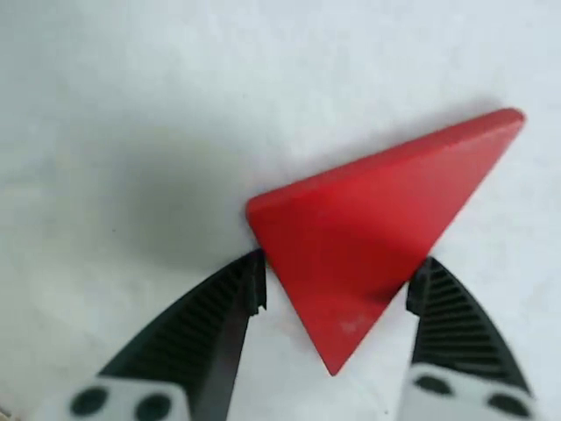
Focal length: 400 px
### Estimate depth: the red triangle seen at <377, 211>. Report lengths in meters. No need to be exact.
0.11 m

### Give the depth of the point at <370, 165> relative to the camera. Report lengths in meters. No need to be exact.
0.10 m

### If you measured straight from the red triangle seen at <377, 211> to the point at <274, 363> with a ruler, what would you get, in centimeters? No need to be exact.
7 cm

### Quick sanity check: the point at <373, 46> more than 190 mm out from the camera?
No

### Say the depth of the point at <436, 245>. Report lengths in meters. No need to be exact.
0.12 m

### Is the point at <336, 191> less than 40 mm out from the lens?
No

